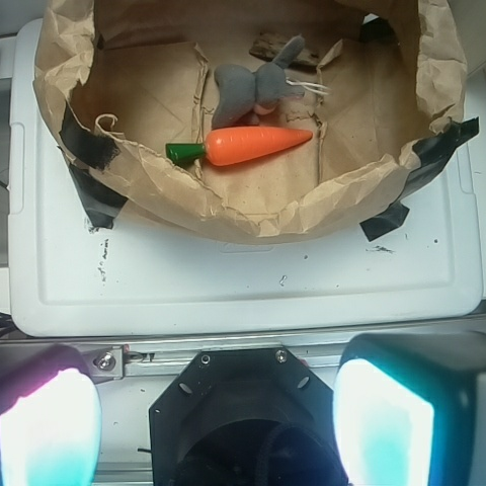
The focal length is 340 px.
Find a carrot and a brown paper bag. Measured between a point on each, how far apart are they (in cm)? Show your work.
Carrot: at (232, 146), depth ≈ 26.3 cm
Brown paper bag: at (126, 88), depth ≈ 28.8 cm
Gap across the image ≈ 10.9 cm
Depth gap = 28.8 - 26.3 = 2.5 cm
Total distance = sqrt(gap across the image^2 + depth gap^2) = sqrt(10.9^2 + 2.5^2) = 11.2 cm
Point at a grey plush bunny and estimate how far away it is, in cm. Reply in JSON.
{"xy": [250, 95], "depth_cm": 26.0}
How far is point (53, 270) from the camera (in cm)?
28.5
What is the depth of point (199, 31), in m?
0.290
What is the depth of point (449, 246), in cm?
28.0
